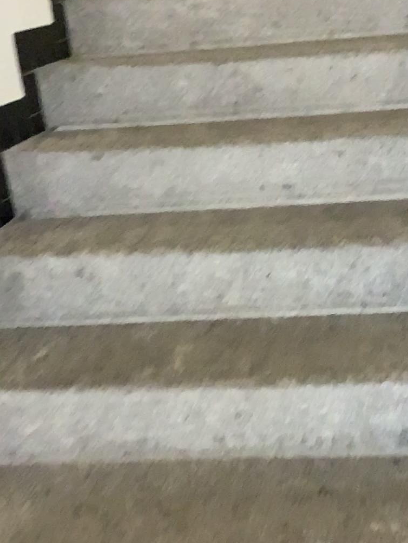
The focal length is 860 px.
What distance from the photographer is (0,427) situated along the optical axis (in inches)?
61.9

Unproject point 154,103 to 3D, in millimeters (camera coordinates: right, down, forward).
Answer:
(-124, -427, 2246)

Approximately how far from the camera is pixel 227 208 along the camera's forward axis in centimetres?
195

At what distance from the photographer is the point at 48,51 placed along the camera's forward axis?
2.32m

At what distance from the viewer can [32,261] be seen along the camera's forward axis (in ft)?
5.90

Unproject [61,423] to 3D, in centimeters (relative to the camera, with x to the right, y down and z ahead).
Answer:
(-26, 27, 155)

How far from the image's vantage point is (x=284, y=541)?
1254mm

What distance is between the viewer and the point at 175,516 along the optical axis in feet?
4.41

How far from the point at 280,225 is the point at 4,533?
2.69 feet

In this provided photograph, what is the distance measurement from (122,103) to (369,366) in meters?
1.10

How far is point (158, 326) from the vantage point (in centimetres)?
170

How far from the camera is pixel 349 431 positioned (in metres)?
1.46

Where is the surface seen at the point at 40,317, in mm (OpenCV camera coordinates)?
(-336, 98, 1809)

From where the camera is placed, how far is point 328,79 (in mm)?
2183
